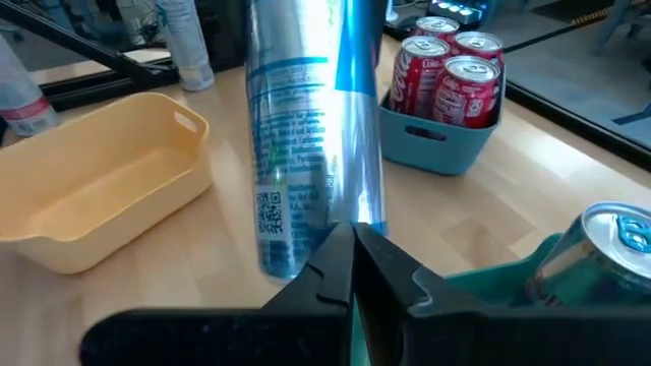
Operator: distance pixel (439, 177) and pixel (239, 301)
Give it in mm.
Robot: 268 millimetres
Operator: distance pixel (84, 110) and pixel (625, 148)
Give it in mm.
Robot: 790 millimetres
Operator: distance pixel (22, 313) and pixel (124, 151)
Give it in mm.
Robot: 200 millimetres
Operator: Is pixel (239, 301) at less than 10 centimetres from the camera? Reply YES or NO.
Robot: NO
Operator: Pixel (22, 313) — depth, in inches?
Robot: 11.5 inches
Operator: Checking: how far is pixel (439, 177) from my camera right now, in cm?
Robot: 40.6 centimetres
